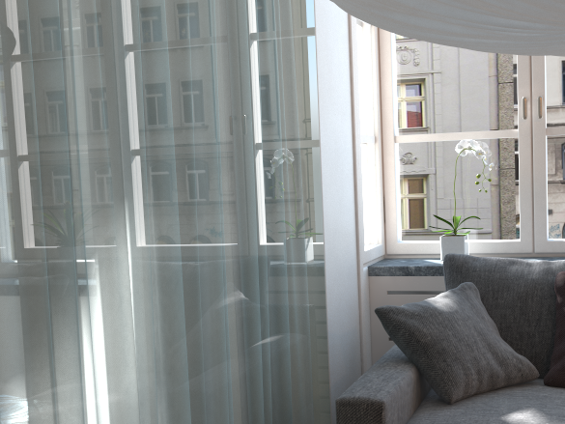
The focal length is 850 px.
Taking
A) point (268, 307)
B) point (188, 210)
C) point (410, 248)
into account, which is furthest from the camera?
point (410, 248)

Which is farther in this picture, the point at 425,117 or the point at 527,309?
the point at 425,117

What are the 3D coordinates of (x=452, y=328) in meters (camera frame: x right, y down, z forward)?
(0.60, 0.41, 2.95)

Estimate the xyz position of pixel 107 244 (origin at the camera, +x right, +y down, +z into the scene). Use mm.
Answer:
(-357, 68, 1770)

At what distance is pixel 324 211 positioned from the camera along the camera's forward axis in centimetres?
317

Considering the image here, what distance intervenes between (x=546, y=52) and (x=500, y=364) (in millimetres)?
1539

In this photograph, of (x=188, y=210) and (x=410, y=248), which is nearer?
(x=188, y=210)

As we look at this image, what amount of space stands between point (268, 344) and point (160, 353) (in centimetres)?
68

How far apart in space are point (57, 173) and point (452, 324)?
1.75 m

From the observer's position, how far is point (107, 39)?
180cm

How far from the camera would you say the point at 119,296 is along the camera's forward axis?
1.80 metres

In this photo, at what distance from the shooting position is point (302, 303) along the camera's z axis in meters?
2.91

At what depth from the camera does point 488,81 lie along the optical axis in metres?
59.2

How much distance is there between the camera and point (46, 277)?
157cm

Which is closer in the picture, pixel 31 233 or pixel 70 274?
pixel 31 233

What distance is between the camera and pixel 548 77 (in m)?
58.0

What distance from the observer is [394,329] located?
2952 mm

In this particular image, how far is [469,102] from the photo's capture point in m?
59.9

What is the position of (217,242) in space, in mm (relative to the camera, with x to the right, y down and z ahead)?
(-170, 83, 2273)

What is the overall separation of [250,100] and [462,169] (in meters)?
59.2

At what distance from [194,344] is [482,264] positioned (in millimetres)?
1561

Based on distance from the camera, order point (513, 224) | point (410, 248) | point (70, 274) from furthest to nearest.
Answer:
point (513, 224) > point (410, 248) > point (70, 274)

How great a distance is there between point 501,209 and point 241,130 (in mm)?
58410
